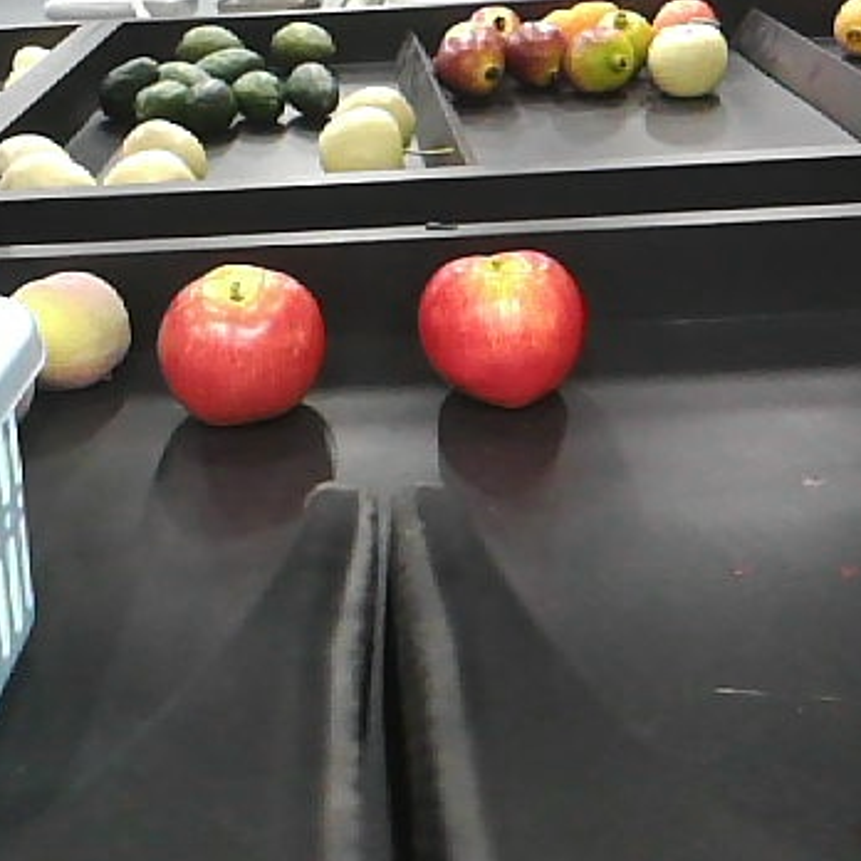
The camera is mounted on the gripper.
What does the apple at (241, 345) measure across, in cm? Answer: 9.7 cm
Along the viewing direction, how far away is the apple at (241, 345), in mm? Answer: 686 mm
